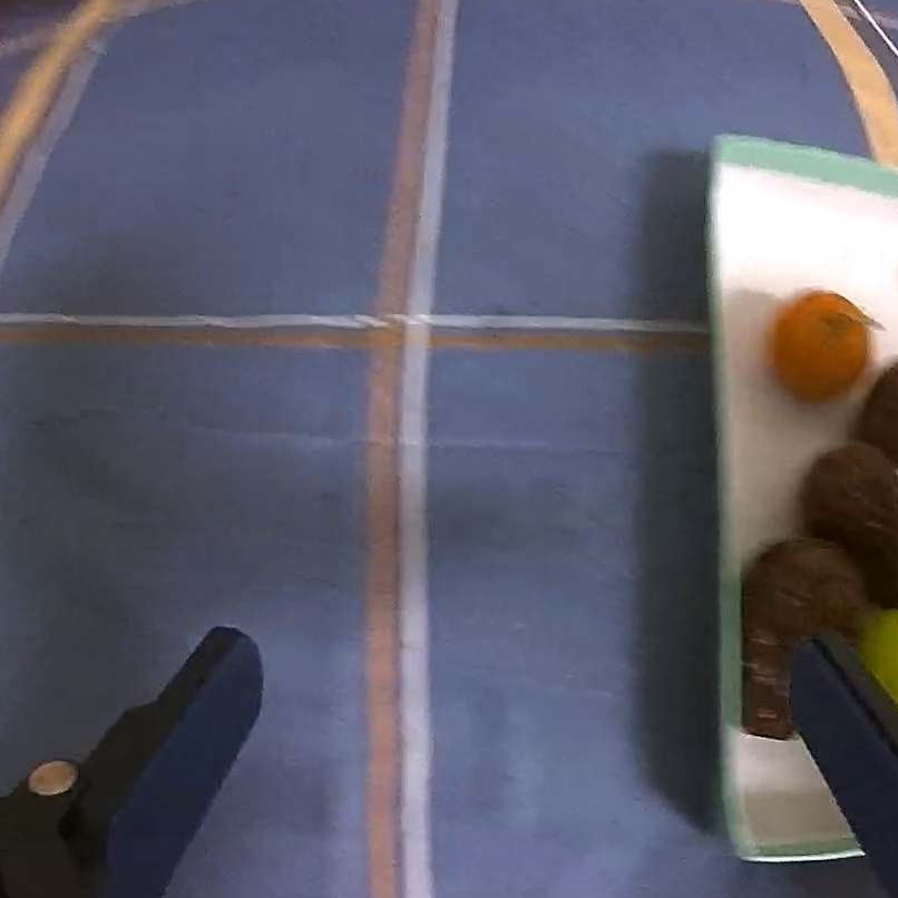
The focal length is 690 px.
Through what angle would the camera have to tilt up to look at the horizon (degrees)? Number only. 70
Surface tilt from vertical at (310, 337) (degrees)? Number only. 90
